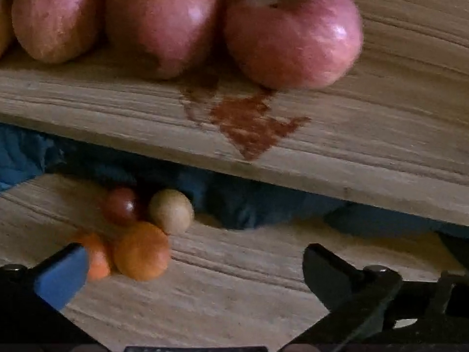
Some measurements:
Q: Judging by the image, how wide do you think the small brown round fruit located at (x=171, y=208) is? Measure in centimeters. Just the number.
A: 2.6
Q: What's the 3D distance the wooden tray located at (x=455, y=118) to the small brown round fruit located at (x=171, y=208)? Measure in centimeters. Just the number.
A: 16.8
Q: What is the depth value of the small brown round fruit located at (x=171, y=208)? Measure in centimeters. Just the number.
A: 19.9
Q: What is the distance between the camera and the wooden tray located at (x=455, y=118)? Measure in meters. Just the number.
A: 0.164
